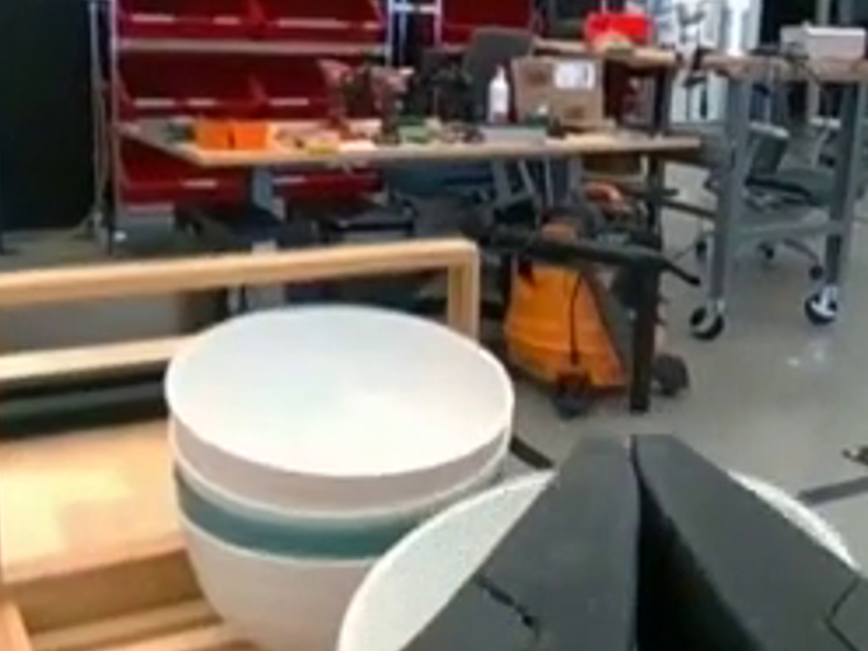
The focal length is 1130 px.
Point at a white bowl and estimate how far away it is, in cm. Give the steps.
Location: (337, 400)
Edges: (169, 407), (512, 407)
Apparent size = 512 - 169 = 343 px
Physical size ≈ 14.6 cm
Distance = focal length * physical size / apparent size = 1130 * 14.6 / 343 = 48.1 cm
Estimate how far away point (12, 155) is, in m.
4.207
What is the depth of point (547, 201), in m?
3.386
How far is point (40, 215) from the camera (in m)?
4.307
